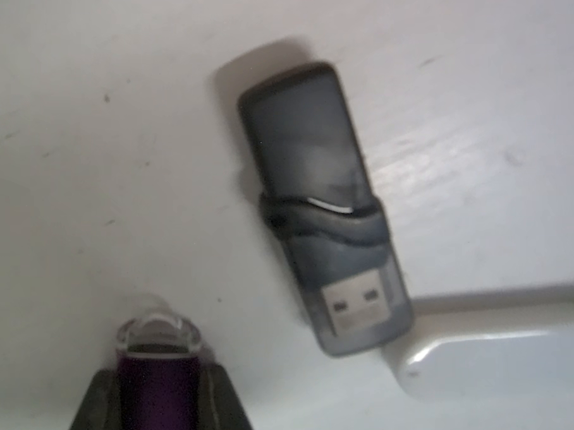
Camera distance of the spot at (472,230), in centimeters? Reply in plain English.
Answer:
I'd estimate 9.3 cm.
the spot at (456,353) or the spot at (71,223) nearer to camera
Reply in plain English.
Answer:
Looks like the spot at (71,223).
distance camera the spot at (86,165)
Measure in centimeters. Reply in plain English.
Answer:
About 7.0 cm.
